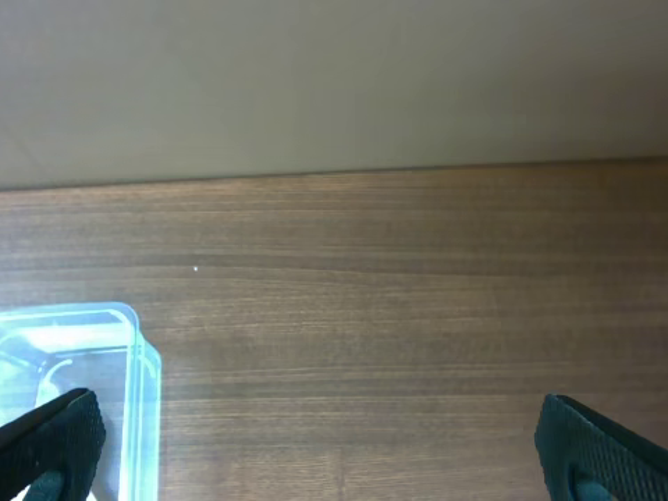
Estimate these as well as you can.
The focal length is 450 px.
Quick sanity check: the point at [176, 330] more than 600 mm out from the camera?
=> No
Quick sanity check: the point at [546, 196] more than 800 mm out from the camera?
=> No
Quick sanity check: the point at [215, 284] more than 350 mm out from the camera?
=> Yes
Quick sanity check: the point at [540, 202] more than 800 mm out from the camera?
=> No
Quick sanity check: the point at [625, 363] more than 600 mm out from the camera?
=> No
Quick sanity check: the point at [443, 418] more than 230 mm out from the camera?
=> Yes
